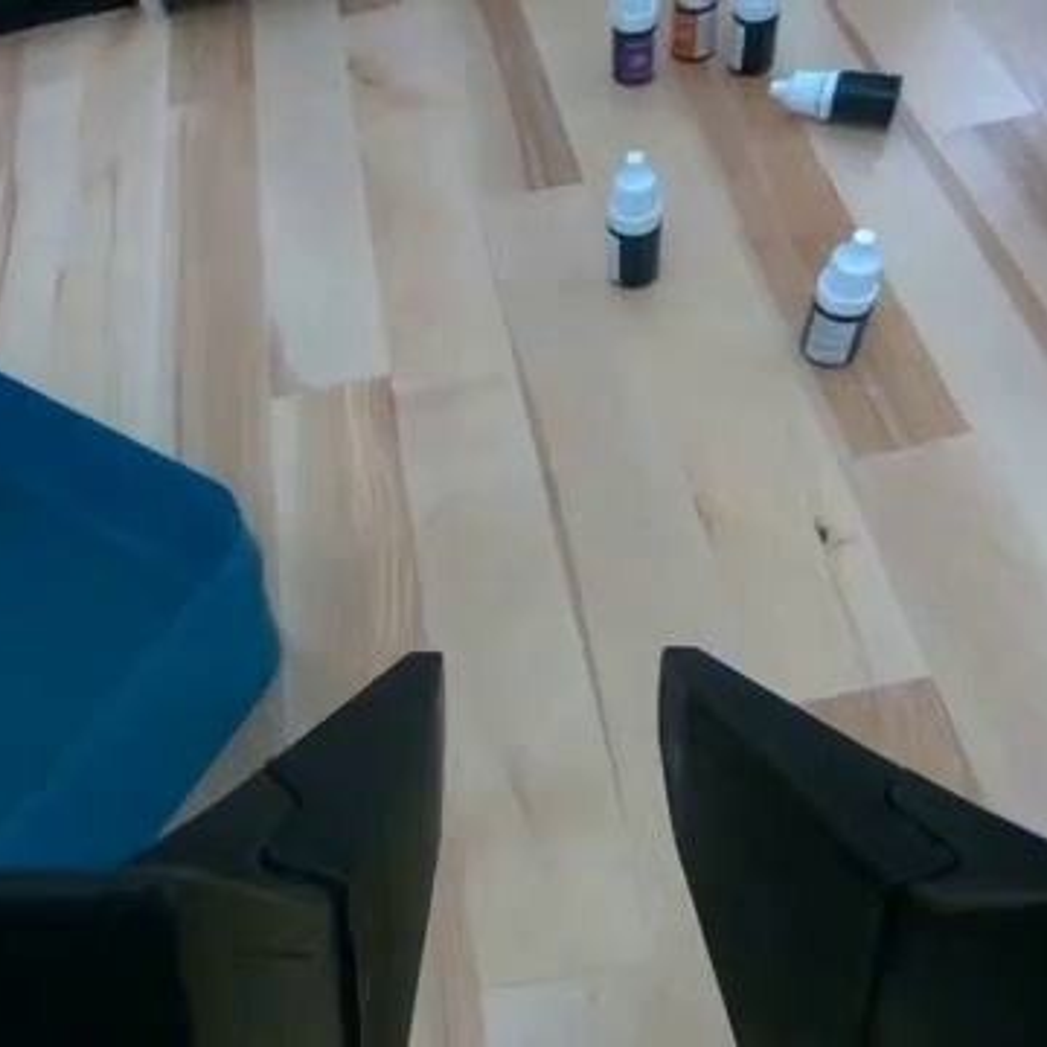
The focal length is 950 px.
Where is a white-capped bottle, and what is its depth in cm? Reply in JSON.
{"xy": [850, 277], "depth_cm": 28.2}
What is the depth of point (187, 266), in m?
0.38
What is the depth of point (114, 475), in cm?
27.4
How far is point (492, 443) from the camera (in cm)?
31.4
